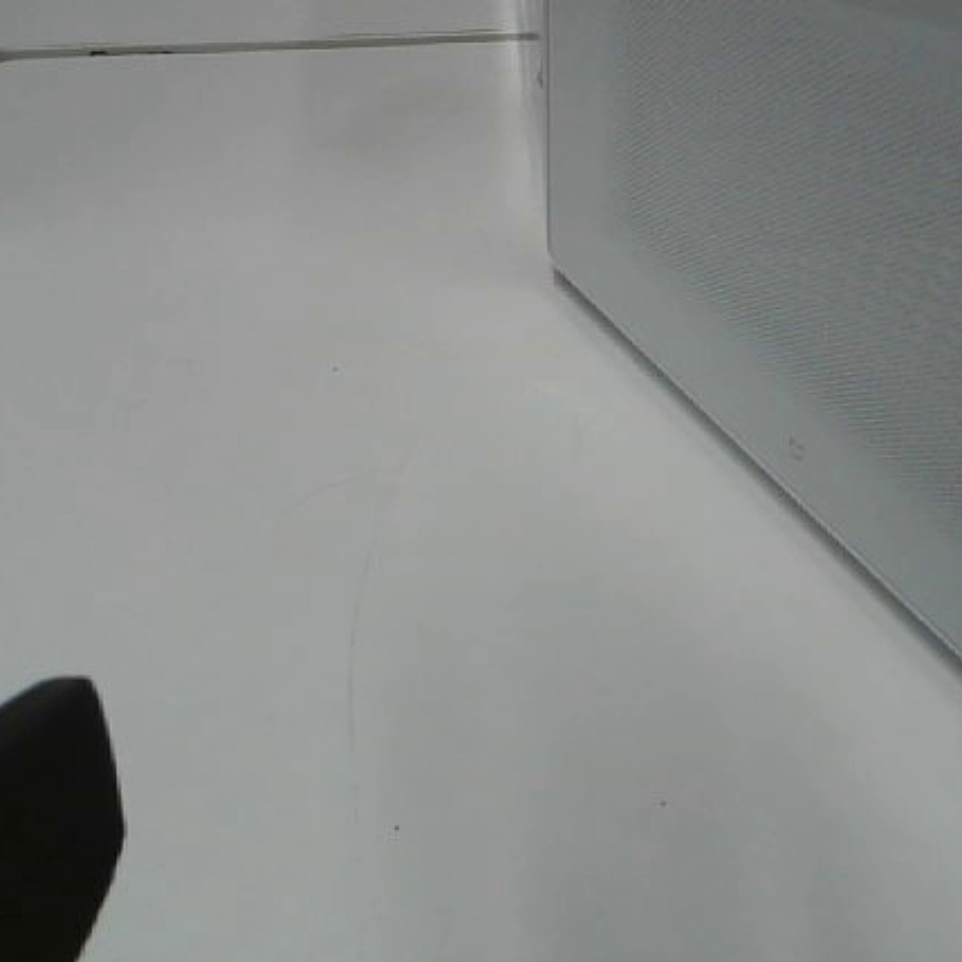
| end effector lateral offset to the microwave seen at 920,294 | Right 11.4 cm |
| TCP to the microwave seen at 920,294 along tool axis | 23.4 cm |
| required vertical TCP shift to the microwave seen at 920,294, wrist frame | Up 0.8 cm |
